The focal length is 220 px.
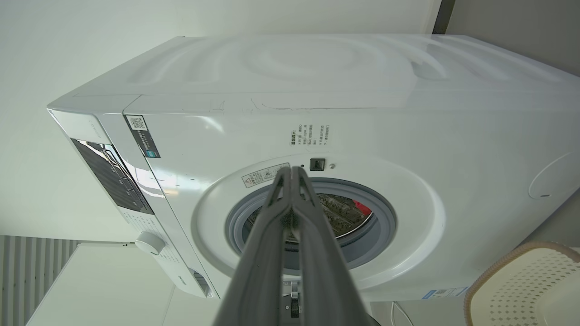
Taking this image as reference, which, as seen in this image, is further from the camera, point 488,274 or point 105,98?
point 488,274

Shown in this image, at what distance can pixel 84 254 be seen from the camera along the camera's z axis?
4.125 feet

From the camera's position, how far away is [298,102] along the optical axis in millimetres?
276

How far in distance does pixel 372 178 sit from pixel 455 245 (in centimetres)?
26.9

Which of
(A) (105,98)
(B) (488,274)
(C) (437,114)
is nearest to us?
(C) (437,114)

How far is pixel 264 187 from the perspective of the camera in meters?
0.373

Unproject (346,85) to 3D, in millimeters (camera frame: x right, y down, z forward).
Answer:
(83, -106, 320)

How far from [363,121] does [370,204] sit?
0.596 ft

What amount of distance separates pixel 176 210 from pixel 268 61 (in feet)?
1.036

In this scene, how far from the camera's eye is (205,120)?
0.890 ft

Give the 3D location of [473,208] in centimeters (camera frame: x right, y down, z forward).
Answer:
(31.8, 8.4, 37.5)

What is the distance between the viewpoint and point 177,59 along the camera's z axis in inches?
17.18

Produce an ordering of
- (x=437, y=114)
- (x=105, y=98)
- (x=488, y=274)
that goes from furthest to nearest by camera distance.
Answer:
(x=488, y=274) → (x=105, y=98) → (x=437, y=114)

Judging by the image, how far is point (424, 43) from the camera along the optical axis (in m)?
0.561

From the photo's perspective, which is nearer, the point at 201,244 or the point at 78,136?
the point at 78,136

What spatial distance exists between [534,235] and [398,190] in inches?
13.82

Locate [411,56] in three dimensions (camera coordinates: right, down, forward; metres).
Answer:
(0.253, -0.213, 0.454)

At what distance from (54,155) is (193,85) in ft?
3.784

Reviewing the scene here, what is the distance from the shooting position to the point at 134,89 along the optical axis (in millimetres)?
319

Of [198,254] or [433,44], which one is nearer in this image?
[198,254]

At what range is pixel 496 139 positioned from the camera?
0.942ft

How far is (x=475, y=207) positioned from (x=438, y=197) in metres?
0.082

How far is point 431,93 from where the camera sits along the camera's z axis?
0.972ft
